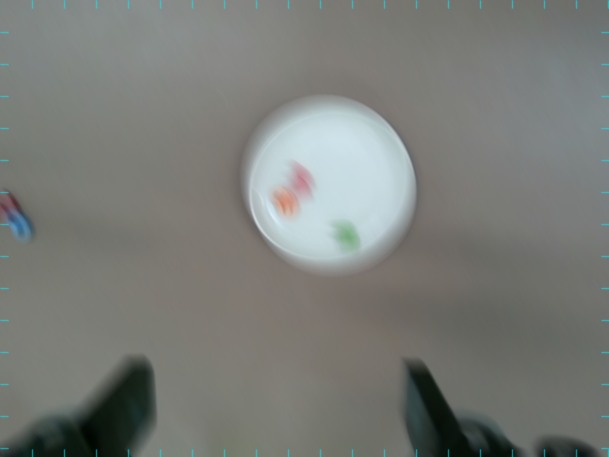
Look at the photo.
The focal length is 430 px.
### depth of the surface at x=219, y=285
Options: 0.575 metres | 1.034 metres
0.575 metres

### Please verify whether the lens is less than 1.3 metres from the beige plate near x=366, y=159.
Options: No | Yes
Yes

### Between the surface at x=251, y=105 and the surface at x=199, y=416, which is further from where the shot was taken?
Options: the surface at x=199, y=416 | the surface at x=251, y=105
the surface at x=199, y=416

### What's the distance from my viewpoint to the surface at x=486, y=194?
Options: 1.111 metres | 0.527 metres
0.527 metres

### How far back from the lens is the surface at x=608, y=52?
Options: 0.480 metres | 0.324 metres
0.480 metres

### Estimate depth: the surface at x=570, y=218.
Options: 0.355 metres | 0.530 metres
0.530 metres

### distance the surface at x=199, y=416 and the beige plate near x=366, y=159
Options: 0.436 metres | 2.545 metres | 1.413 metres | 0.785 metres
0.436 metres

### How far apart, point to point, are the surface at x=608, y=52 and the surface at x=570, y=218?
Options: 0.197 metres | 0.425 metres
0.197 metres

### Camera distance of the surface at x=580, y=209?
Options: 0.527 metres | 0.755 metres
0.527 metres

